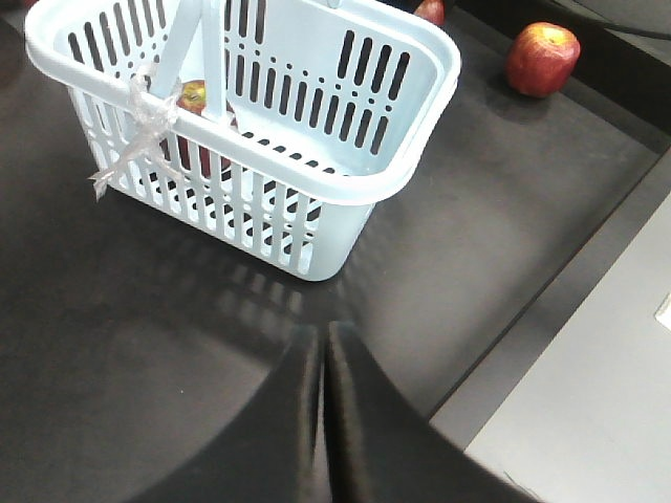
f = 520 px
Looking at the red apple @ (x=543, y=52) and the basket @ (x=337, y=86), what sits nearer the lens is the basket.
The direct distance between the basket @ (x=337, y=86) and the red apple @ (x=543, y=52) works out to 26.2 cm.
A gripper closing on the red apple @ (x=543, y=52) needs an opening of about 7.3 cm.
